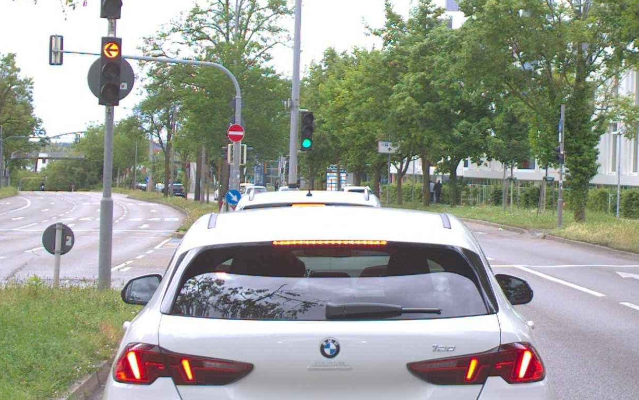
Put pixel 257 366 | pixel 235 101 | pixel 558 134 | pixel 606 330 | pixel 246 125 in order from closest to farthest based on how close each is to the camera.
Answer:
pixel 257 366
pixel 606 330
pixel 246 125
pixel 235 101
pixel 558 134

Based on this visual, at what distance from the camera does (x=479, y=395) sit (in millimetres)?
6474

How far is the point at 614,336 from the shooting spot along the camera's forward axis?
19.9 metres

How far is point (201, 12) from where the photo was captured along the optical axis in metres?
79.5

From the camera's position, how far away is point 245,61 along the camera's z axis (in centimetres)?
6640

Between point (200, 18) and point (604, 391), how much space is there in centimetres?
6598

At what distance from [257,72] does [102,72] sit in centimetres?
4240

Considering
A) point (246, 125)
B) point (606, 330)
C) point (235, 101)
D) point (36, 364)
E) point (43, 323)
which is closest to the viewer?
point (36, 364)

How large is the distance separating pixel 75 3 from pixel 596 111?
2000 inches

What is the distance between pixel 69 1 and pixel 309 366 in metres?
9.24

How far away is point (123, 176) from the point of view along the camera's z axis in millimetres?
22809

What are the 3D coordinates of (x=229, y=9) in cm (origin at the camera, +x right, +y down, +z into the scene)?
(-400, -844, 7985)

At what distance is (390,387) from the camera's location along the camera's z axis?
21.6 feet

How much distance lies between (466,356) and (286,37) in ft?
240

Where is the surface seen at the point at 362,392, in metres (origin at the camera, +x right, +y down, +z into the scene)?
(0.16, 0.71, 6.59)

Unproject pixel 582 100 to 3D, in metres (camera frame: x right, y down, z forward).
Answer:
(9.51, -3.57, 64.35)

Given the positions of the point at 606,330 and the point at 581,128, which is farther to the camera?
the point at 581,128

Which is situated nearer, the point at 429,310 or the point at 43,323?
the point at 429,310

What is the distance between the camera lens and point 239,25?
76350mm

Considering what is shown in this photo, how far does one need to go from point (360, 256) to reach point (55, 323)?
9.83 m

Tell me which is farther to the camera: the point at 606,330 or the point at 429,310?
the point at 606,330

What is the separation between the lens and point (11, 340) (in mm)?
14923

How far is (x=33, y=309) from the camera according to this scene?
1876 cm
